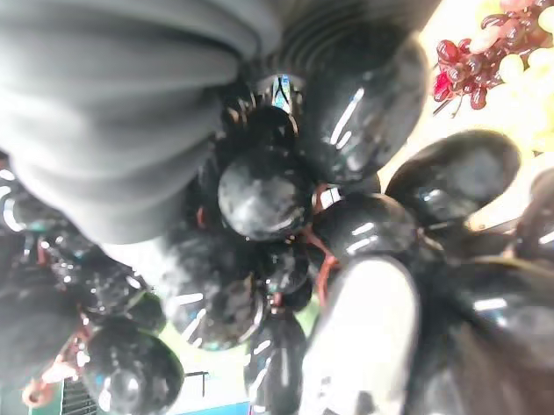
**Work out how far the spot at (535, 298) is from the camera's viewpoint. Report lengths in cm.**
6.3

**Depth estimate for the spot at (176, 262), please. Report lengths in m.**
0.072

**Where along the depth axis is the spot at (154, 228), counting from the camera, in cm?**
7.0

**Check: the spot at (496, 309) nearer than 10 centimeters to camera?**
yes

